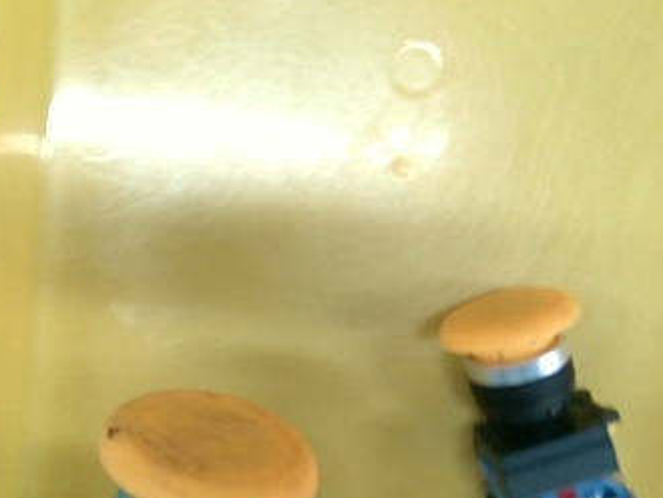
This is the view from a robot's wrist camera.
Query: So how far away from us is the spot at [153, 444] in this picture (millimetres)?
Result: 129 millimetres.
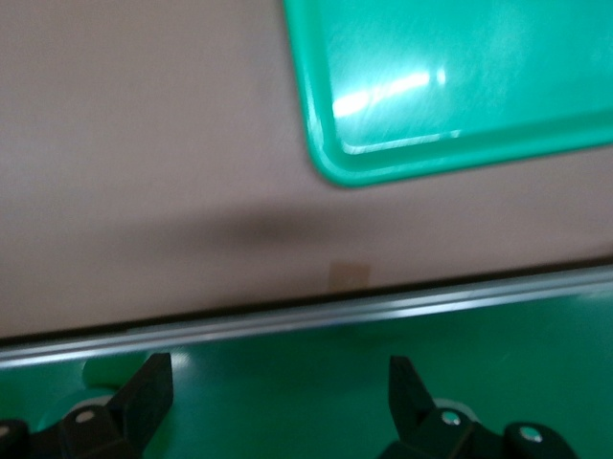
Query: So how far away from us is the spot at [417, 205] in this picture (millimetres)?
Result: 259 millimetres.
